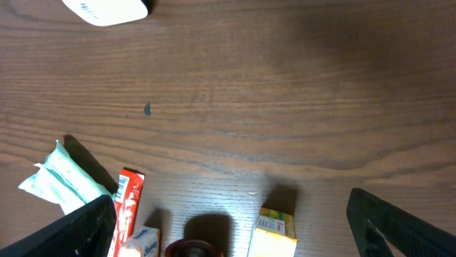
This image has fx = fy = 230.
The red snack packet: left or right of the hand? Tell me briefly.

Confirmed: left.

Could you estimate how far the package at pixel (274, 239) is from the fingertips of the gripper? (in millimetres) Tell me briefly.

roughly 139 mm

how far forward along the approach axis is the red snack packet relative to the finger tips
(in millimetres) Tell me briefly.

Roughly 171 mm ahead of the tips.

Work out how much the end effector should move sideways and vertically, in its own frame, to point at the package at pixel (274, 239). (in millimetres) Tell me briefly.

It's 44 mm to the right and 107 mm down.

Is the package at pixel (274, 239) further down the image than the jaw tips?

Yes.

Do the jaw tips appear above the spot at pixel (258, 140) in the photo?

No.

